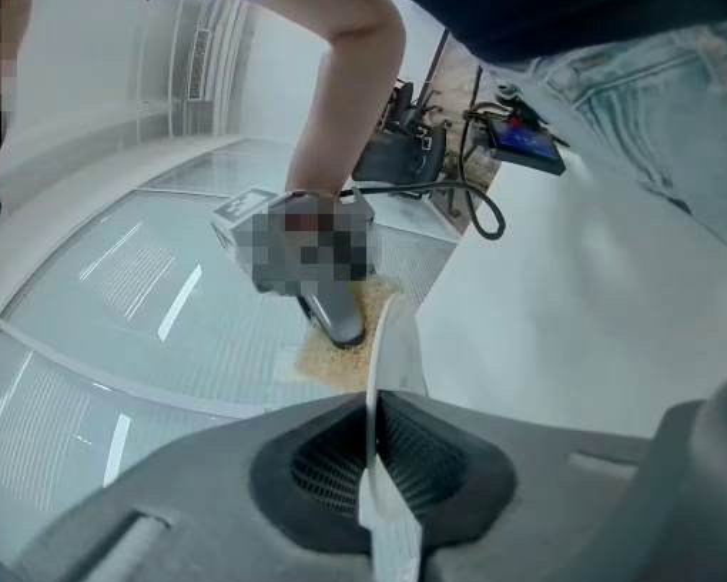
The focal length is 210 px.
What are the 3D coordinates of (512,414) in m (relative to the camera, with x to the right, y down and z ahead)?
(0.245, 0.207, 0.281)

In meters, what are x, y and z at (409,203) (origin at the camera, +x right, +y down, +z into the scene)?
(0.426, -0.819, 1.878)

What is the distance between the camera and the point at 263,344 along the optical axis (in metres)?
0.555

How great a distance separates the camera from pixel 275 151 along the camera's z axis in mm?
2121

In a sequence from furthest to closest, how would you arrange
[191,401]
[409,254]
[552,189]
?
1. [409,254]
2. [191,401]
3. [552,189]

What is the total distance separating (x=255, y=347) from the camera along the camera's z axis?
21.30 inches

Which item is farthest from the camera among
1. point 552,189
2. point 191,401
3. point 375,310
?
point 191,401

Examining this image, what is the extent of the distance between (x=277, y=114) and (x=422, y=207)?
2.360m

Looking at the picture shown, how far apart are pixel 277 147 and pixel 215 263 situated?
2395 mm

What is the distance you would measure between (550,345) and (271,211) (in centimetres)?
38.8

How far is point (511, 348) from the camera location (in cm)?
31.6

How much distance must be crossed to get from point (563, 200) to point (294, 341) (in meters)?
0.676

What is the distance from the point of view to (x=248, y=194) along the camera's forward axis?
0.189 m

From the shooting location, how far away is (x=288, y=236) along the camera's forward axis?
177mm

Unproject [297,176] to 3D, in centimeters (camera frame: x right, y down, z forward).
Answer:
(-7.4, -12.7, 21.6)

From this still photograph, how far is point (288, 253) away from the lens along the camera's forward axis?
0.171m

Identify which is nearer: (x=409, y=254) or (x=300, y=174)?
(x=300, y=174)

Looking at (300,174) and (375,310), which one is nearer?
(375,310)

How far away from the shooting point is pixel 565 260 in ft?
0.783

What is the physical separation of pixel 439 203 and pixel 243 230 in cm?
218.9

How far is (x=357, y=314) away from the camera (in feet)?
0.495

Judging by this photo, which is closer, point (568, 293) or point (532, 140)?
point (532, 140)

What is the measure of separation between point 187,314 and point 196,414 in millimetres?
296
